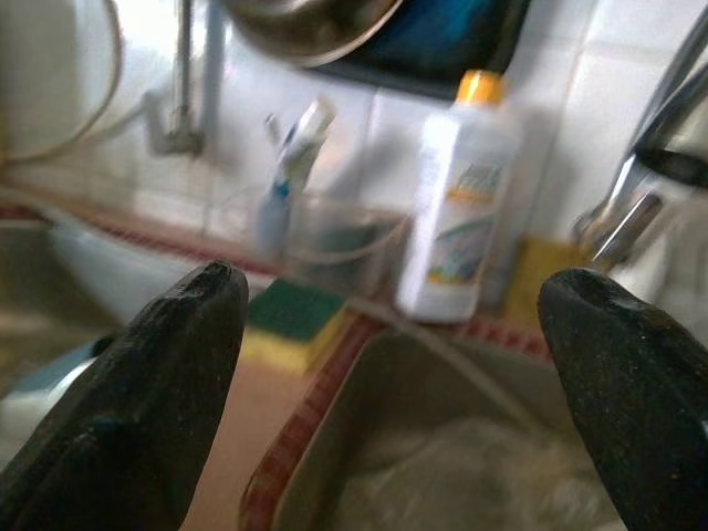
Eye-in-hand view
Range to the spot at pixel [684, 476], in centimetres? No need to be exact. Roughly 6 cm.
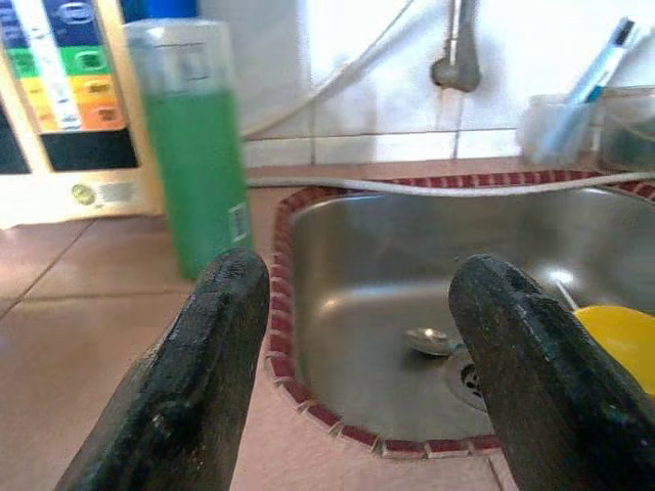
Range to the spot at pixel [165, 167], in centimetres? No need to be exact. Roughly 26 cm.
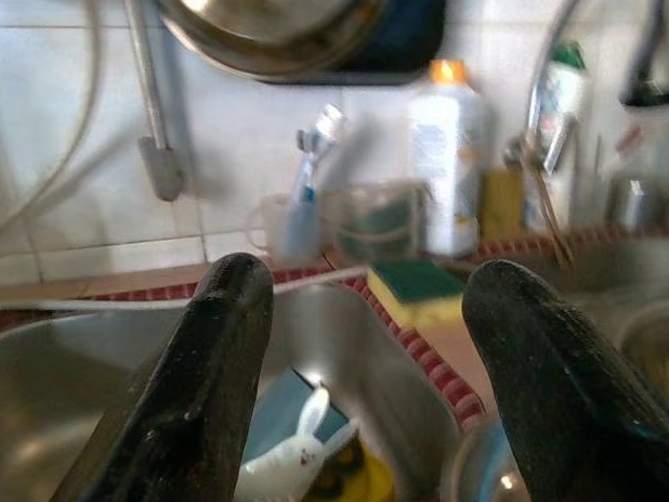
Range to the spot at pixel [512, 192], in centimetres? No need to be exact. Roughly 61 cm.
